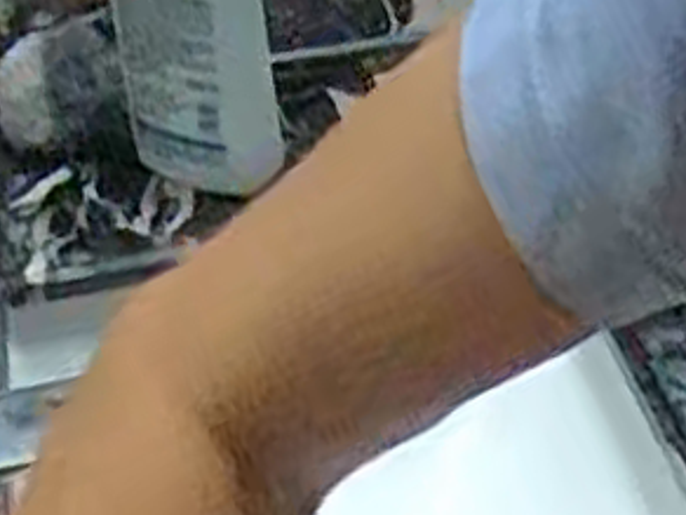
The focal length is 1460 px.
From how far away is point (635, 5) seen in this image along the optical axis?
274 mm

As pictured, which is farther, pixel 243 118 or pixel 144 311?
pixel 243 118

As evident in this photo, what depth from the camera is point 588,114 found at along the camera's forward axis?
283 millimetres

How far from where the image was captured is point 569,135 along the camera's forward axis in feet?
0.938

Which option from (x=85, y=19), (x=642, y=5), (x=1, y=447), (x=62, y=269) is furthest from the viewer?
(x=85, y=19)

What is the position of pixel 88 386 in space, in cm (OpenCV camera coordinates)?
(-6.4, 3.3, 36.6)

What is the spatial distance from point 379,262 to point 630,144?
7.9 centimetres

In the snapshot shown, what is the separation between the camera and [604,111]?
280 millimetres

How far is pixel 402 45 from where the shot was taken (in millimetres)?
882

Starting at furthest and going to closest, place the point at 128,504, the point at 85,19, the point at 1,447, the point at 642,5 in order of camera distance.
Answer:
the point at 85,19, the point at 1,447, the point at 128,504, the point at 642,5

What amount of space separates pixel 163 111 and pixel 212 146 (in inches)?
1.26

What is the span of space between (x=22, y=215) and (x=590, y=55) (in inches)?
21.46

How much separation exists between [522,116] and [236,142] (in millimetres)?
486

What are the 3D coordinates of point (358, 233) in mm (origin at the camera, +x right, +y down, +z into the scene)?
(3, -6, 343)

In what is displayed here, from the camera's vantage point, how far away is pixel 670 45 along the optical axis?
0.887ft

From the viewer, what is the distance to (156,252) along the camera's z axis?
758mm

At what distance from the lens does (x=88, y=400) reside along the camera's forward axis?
36.4 cm

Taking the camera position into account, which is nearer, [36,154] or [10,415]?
[10,415]

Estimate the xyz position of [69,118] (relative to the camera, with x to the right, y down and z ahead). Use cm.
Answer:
(-15.2, -7.7, 79.8)

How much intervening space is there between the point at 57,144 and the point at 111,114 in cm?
3.5

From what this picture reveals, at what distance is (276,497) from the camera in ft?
1.161

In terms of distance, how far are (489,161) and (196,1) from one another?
44.4 cm

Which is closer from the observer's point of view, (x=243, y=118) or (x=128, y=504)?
(x=128, y=504)
